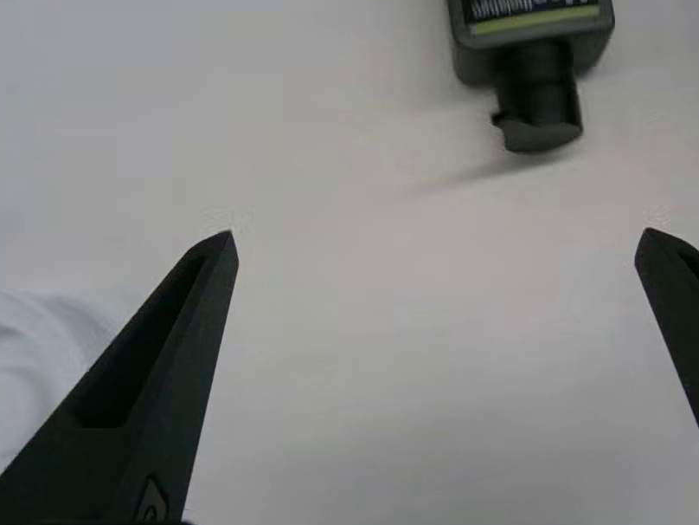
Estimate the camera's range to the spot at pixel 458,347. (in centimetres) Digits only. 23.7
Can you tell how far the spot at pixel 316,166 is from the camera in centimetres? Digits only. 26.2
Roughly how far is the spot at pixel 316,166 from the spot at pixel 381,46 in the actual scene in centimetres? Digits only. 6.5
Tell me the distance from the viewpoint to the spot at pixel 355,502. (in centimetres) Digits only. 23.6
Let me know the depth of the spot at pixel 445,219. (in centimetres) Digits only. 24.6
